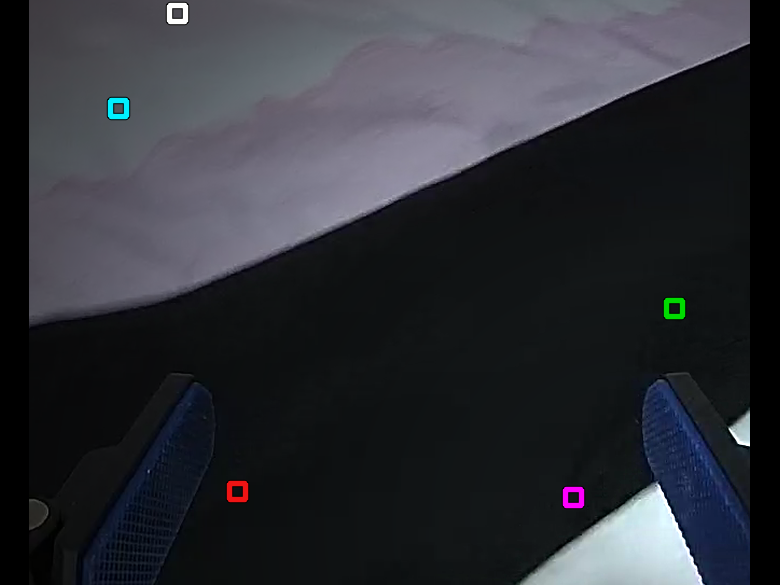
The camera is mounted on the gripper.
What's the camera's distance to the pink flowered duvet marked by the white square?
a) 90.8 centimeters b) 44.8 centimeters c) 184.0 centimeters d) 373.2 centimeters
b) 44.8 centimeters
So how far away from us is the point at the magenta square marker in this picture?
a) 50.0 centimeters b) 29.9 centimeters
b) 29.9 centimeters
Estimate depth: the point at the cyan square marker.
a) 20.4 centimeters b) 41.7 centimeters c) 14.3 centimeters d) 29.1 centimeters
b) 41.7 centimeters
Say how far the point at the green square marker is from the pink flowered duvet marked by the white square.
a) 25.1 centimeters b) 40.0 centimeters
b) 40.0 centimeters
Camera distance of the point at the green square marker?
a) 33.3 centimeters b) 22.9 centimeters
a) 33.3 centimeters
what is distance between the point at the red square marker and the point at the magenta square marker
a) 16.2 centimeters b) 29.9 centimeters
a) 16.2 centimeters
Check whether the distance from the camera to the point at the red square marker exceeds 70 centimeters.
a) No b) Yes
a) No
